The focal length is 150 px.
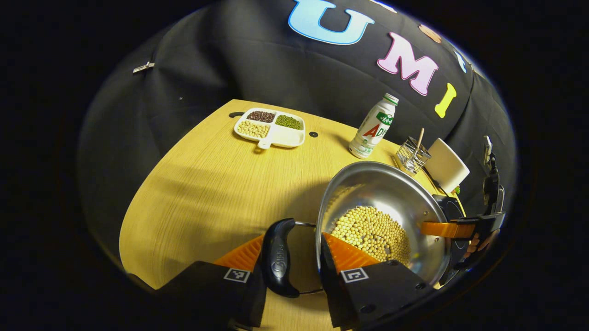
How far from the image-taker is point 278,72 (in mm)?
415

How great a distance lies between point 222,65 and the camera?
34.7 centimetres

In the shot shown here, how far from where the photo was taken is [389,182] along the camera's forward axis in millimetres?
228

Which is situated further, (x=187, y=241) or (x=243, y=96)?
(x=243, y=96)

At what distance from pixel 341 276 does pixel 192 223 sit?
177mm

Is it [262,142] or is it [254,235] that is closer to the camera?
[254,235]

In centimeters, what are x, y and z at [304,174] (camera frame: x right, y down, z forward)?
(1.9, 1.3, 26.2)

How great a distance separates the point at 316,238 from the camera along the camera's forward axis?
10.9 cm

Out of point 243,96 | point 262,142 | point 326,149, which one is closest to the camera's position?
point 262,142

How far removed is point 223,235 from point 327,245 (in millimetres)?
122

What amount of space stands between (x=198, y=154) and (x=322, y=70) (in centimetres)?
51.5

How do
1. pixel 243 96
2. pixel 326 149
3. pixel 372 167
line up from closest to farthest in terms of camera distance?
pixel 372 167 < pixel 326 149 < pixel 243 96

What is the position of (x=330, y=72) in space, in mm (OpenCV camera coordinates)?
(136, -412, 431)

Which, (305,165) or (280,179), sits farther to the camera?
(305,165)

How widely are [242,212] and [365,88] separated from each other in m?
0.645

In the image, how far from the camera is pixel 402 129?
23.44 inches

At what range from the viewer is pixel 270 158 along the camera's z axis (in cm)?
26.9

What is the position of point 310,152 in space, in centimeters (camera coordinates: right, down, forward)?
(3.5, -4.0, 31.7)

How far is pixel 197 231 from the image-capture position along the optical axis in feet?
0.451

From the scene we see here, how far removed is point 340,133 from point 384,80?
0.385 meters

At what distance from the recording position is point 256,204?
19.3 cm

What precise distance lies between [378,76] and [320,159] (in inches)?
20.63

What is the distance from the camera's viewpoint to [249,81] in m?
0.420
